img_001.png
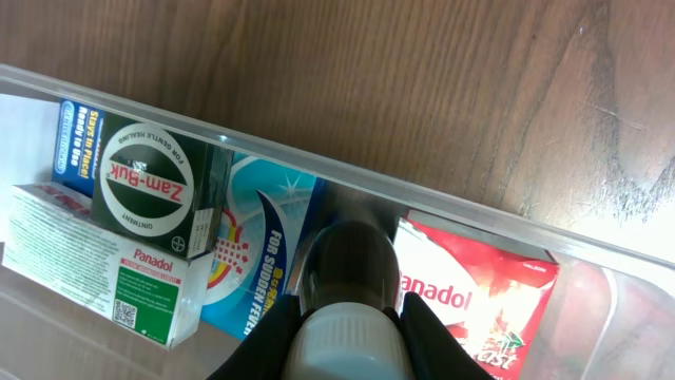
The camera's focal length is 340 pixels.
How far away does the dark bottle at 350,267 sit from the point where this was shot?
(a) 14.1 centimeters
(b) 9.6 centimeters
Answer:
b
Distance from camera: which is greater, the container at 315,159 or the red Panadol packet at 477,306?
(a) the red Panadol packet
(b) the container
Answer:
b
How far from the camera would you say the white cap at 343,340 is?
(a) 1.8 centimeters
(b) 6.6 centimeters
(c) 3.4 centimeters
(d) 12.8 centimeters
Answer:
b
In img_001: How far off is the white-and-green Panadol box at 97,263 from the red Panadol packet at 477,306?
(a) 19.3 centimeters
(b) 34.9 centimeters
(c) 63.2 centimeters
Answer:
a
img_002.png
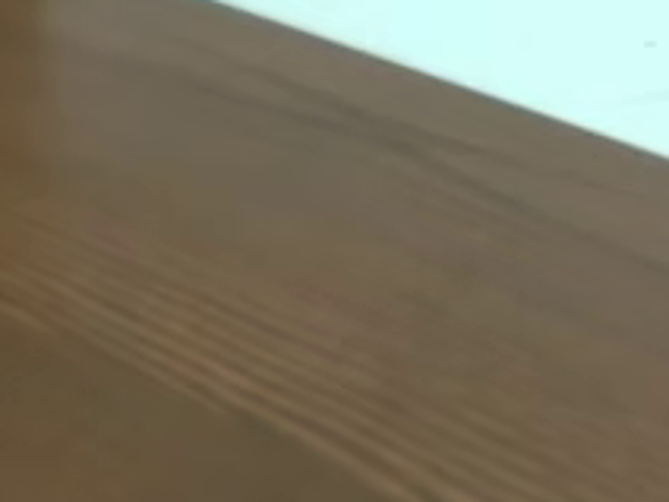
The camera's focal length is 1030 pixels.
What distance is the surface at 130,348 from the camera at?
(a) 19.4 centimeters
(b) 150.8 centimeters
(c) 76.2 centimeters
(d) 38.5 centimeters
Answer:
d
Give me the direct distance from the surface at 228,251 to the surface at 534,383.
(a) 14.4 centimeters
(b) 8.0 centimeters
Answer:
a
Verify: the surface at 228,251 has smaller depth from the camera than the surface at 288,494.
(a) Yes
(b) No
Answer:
b
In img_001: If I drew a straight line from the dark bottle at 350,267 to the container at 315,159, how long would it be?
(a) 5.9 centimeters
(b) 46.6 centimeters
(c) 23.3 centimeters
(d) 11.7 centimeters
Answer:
d
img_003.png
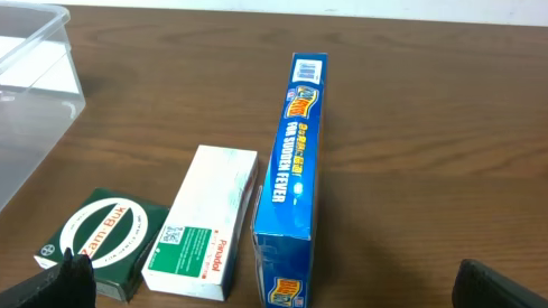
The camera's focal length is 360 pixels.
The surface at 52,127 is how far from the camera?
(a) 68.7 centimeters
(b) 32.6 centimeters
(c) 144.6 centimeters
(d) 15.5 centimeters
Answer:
b
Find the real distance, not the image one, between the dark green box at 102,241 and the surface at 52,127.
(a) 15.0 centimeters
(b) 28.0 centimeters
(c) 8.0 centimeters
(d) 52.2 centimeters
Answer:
a
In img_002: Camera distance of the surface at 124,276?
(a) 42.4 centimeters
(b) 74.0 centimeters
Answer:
a
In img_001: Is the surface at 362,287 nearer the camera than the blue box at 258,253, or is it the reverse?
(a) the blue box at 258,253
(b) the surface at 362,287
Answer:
b
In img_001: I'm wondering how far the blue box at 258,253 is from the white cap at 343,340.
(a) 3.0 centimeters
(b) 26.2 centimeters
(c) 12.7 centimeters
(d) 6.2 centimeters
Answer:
c
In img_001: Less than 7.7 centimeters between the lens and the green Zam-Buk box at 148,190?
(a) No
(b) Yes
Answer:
a
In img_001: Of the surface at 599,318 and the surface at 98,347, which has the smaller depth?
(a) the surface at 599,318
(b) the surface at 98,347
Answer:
a
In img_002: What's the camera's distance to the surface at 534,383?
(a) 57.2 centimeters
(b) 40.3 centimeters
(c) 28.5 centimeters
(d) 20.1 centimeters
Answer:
b
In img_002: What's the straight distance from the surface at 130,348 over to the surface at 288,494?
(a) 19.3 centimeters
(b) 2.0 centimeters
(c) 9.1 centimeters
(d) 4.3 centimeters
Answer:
c
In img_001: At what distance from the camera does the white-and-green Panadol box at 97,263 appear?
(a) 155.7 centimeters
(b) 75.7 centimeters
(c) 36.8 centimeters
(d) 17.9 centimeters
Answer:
d
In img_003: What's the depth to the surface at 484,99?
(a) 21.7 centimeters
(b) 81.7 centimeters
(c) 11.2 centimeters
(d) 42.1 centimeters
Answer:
d
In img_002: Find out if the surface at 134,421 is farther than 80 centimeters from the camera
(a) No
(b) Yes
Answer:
a
